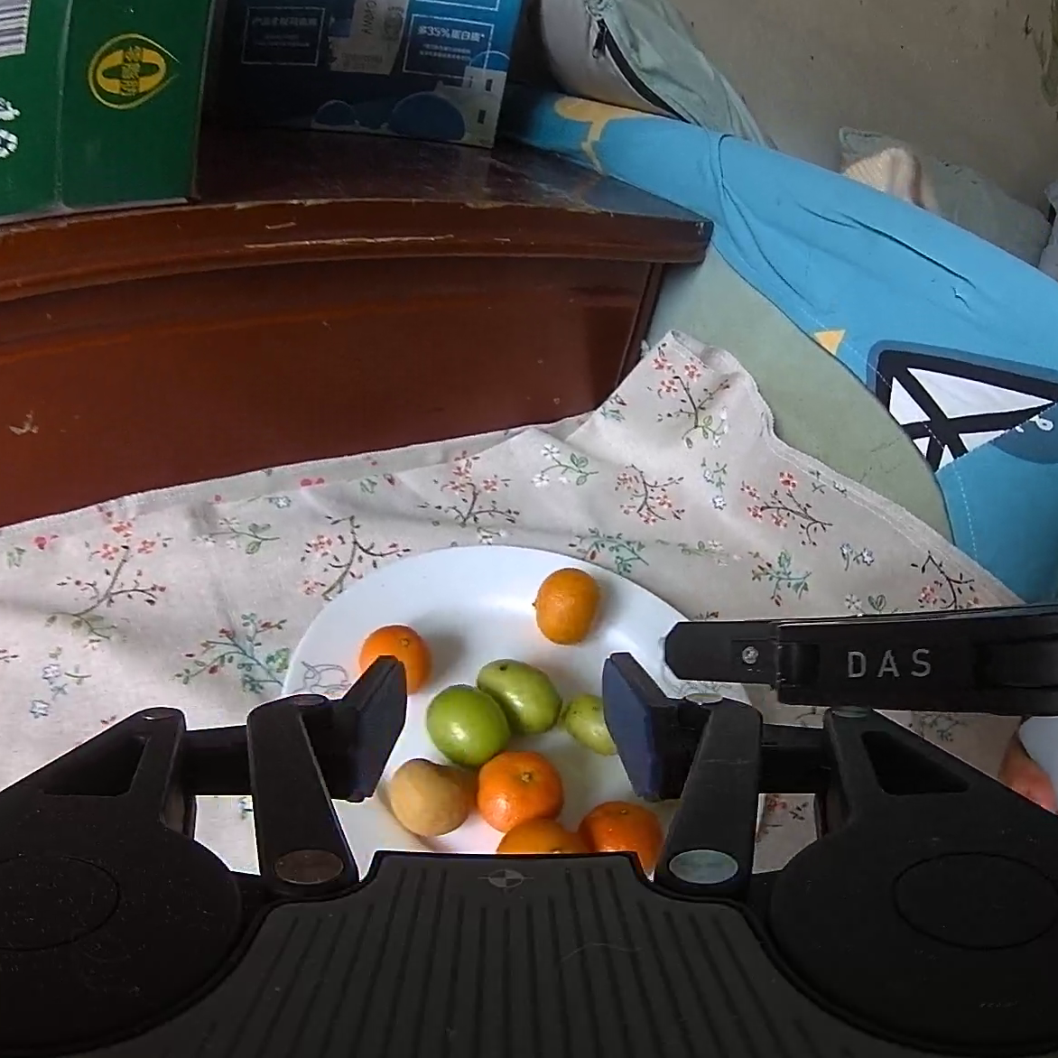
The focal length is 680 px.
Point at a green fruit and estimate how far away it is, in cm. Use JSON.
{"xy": [529, 697], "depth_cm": 25.9}
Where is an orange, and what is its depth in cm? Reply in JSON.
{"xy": [518, 786], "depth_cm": 22.3}
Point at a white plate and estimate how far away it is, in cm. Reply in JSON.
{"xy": [468, 599], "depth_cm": 31.8}
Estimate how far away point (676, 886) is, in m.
0.058
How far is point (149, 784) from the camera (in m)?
0.072
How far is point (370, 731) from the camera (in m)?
0.110
